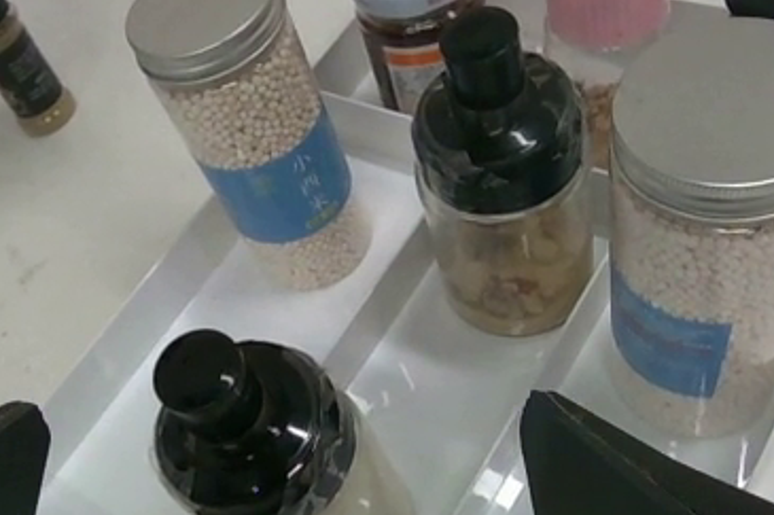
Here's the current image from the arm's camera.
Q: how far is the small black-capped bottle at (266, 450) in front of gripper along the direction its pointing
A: ~35 mm
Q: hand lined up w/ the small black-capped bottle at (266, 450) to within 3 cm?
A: no
